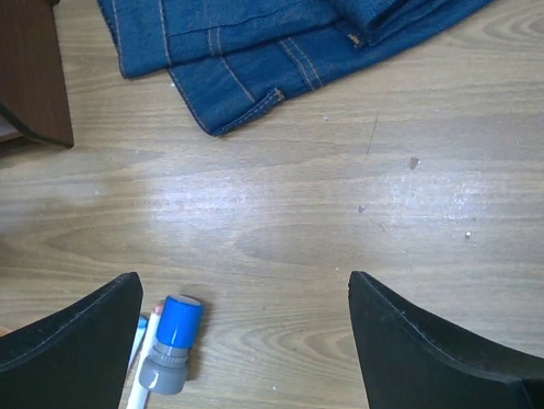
The axial distance from the jaws to the blue-capped bottle seen at (172, 347) is 4.6 cm.
The along-axis distance from the fingertips to the folded jeans seen at (235, 26) works out to 22.2 cm.
For the fingers to line up with the folded jeans seen at (235, 26), the hand should shift 1.0 cm left.
Centering the tool tip on the blue-capped bottle seen at (172, 347) calls for a sideways translation of 5.4 cm left.
